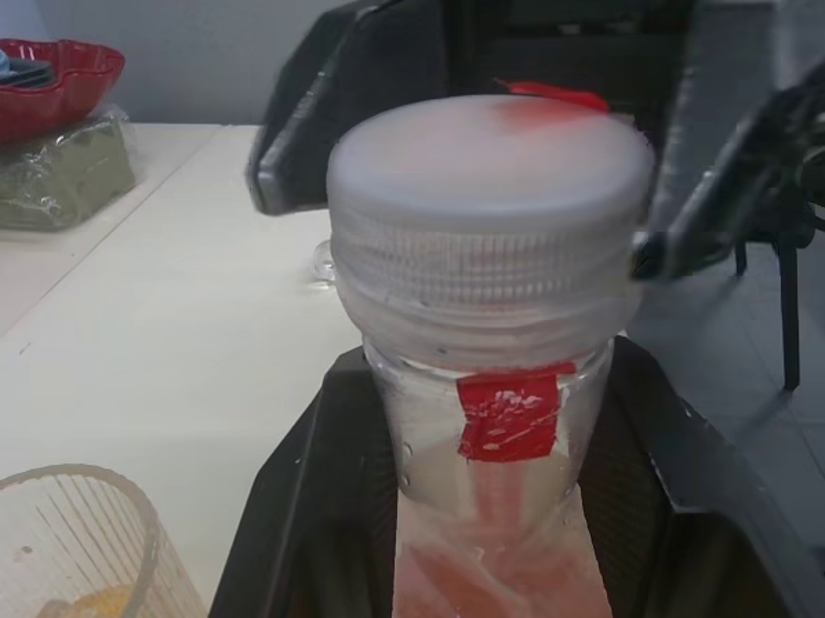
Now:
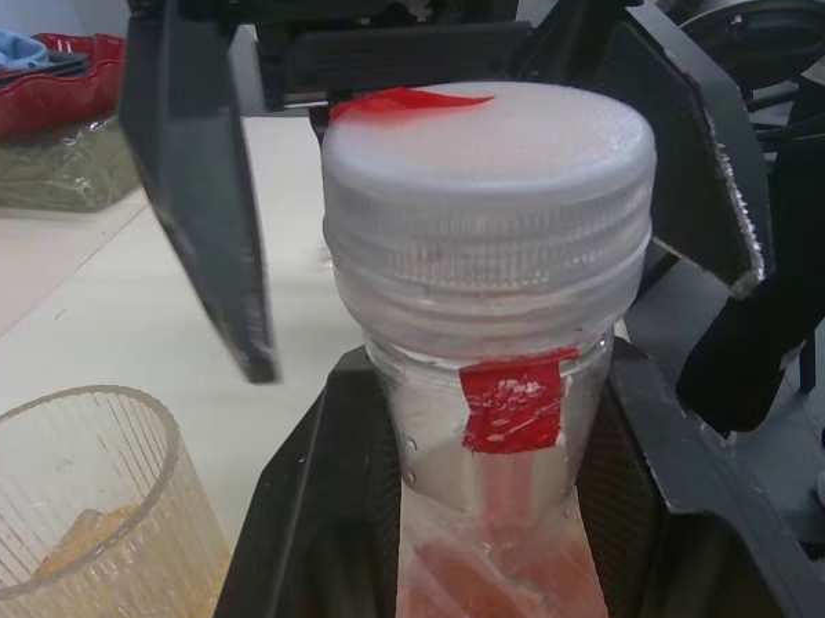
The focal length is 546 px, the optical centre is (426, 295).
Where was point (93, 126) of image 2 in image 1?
[58, 140]
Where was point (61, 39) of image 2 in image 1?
[23, 45]
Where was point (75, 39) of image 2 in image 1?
[38, 45]
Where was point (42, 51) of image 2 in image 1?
[1, 59]
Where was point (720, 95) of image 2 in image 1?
moved
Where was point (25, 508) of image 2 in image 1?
out of view
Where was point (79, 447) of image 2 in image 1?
[41, 534]
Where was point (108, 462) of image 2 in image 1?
[76, 548]
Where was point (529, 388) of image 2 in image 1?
moved
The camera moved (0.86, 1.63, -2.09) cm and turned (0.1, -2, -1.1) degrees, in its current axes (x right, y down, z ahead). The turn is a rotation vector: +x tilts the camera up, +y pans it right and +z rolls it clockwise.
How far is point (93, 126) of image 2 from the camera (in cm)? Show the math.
Match in image 1: (58, 140)
Lens distortion: small
Without the rotation = (58, 140) rotated by (-0.1, 2, 1.1) degrees = (88, 138)
Shift in y = 138 - 126 = 12 px
Pixels from centre = 138 - 295 = -157 px
Depth = (focal length * move down - pixels from centre * move ahead) / shift = (546 * 1.63 - (-157) * (-2.09)) / 12 = (889.98 - 328.13) / 12 = 561.85 / 12 = 46.8 cm
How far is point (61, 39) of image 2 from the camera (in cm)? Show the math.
Match in image 1: (23, 45)
Lens distortion: small
Without the rotation = (23, 45) rotated by (-0.1, 2, 1.1) degrees = (57, 45)
Shift in y = 45 - 39 = 6 px, too small to triangulate
Depth ≈ 58.3 cm
